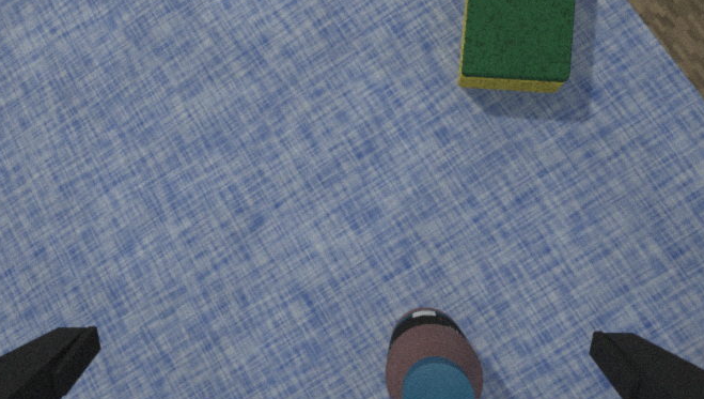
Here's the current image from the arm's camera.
more distant of point (316, 342) / the bottle near (433, 372): point (316, 342)
Distance (the bottle near (433, 372), point (567, 344)) (cm): 15.2
distance between the sponge near (519, 16) and point (491, 241) (cm): 14.4
camera-to-sponge near (519, 16) distance (cm): 31.0
range to point (567, 344) (cm): 31.4
depth reading for point (491, 241) (cm): 32.6
camera depth of point (330, 3) (cm): 35.5
